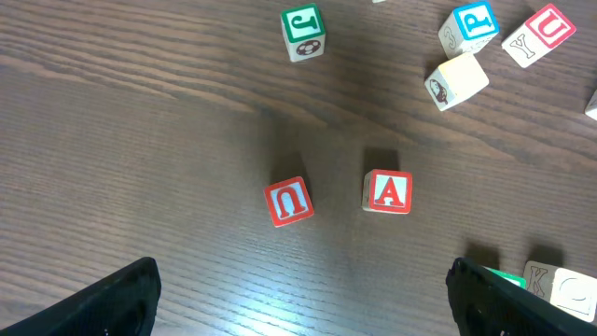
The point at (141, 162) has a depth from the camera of 10.1 in.
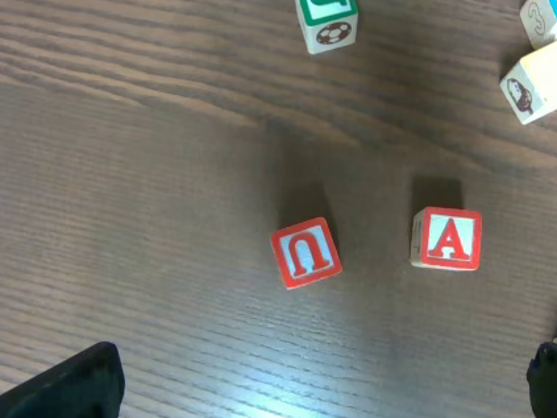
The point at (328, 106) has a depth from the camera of 10.2 in.
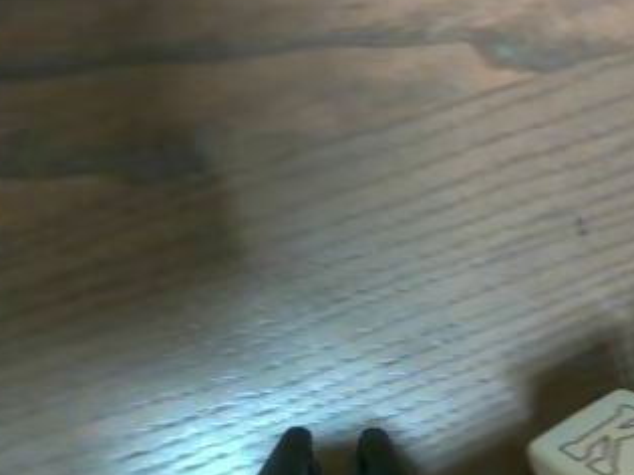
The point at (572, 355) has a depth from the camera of 6.0 in.
